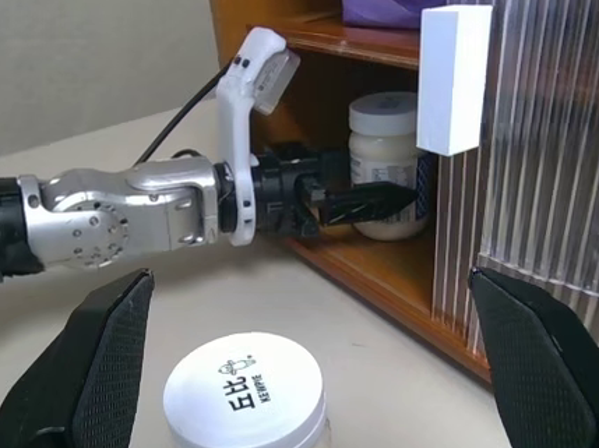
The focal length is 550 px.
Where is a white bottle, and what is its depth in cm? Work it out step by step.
Location: (243, 399)
Opposite edges: (175, 445), (327, 424)
Apparent size = √((327 - 175)² + (445 - 424)²) = 153 px
True size ≈ 4.8 cm
Distance from the camera = focal length · true size / apparent size = 550 · 4.8 / 153 = 17.3 cm
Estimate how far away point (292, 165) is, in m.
0.346
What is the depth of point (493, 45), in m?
0.207
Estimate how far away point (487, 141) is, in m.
0.224
